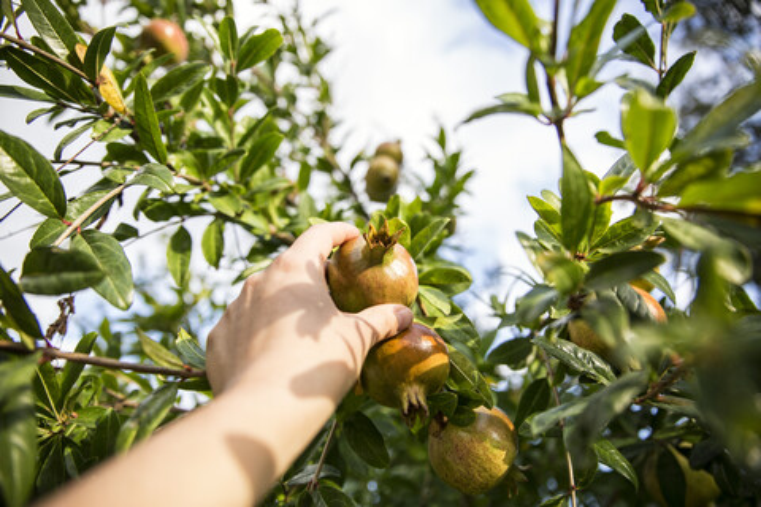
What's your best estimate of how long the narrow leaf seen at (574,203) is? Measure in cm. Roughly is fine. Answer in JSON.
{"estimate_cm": 6}
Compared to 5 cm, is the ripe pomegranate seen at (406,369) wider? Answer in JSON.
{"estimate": true}
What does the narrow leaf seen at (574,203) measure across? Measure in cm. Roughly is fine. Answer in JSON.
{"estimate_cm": 2}
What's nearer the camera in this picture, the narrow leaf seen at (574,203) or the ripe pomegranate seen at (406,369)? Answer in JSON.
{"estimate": "narrow leaf"}
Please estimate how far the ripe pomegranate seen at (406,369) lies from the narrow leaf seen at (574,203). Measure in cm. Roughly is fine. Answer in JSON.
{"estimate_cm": 16}
